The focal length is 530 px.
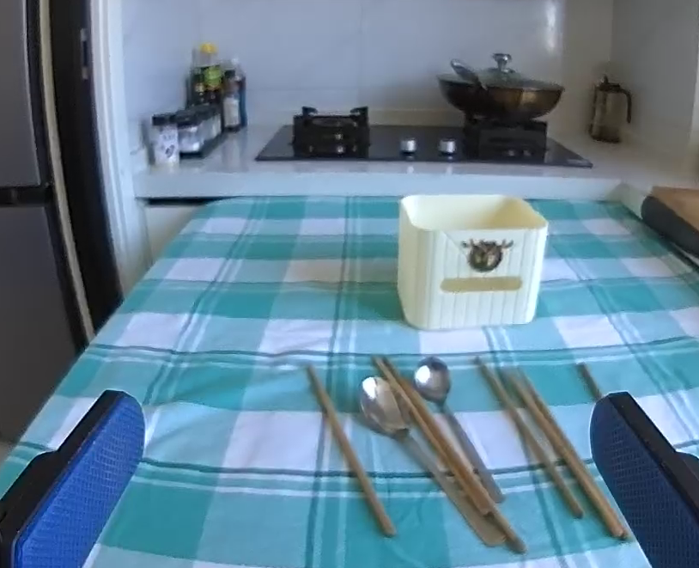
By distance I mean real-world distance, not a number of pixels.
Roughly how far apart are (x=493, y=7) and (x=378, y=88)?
427 mm

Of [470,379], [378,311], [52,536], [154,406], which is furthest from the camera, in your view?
[378,311]

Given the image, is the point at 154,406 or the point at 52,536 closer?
the point at 52,536

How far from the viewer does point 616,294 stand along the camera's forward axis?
67.7 centimetres

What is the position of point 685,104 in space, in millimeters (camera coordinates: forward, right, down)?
(1028, 802, -415)

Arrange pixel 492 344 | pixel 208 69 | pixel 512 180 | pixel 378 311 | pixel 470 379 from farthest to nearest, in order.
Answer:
1. pixel 208 69
2. pixel 512 180
3. pixel 378 311
4. pixel 492 344
5. pixel 470 379

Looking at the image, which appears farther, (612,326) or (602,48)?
(602,48)

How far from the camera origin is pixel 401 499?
38.7 centimetres

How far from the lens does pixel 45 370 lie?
1.183 meters

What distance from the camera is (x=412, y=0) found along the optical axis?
1.363 m

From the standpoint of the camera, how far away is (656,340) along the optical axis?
56.5 centimetres

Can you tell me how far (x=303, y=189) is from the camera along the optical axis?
1030 mm

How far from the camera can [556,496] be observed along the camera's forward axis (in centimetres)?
37.5

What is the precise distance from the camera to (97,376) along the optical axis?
1.704 ft

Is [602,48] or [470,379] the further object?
[602,48]

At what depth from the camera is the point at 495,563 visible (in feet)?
1.063

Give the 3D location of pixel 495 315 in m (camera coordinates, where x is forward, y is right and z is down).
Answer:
(0.607, 0.171, 0.039)

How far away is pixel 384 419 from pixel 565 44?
1.401m

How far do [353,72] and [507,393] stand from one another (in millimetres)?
1214

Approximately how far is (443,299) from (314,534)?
1.040ft

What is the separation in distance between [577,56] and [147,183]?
1272 mm

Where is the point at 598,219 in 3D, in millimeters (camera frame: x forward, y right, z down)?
(934, 476, -118)

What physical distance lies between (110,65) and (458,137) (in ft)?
2.791
